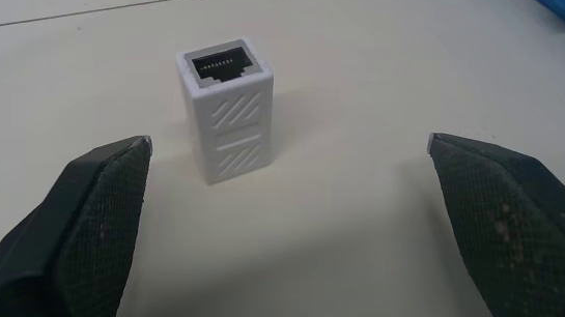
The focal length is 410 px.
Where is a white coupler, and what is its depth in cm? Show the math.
Pixel: (228, 110)
Endpoints: (193, 119), (272, 99)
Size in the image = √((272 - 193)² + (119 - 99)²) = 81 px
Physical size ≈ 2.0 cm
Depth = focal length × physical size / size in the image = 410 × 2.0 / 81 = 10.1 cm
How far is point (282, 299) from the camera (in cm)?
9.3
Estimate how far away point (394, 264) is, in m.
0.098
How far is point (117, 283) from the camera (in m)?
0.075
